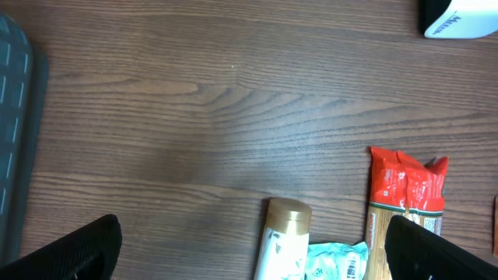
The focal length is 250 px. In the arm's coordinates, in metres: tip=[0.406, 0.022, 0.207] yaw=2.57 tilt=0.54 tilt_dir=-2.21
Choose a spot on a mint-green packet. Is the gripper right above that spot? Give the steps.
Mint-green packet: at (336, 260)
Where the gripper would land: (241, 182)
Offset right in the image ≈ 0.107 m
Offset up in the image ≈ -0.083 m
Image right, in the arm's axes = (cos(yaw), sin(yaw)) = (cos(2.57), sin(2.57)) = (-0.841, 0.541)
Image up, in the arm's axes = (-sin(yaw), cos(yaw)) = (-0.541, -0.841)
Move = offset right · image right + offset up · image up = 0.107 · (-0.841, 0.541) + (-0.083) · (-0.541, -0.841) = (-0.045, 0.128) m
Target = tip + move = (0.406, 0.022) + (-0.045, 0.128) = (0.361, 0.150) m
Distance to move = √((-0.045)² + 0.128²) = 0.136 m
Lined up (within 0.02 m)? 0.136 ≥ 0.02, so no
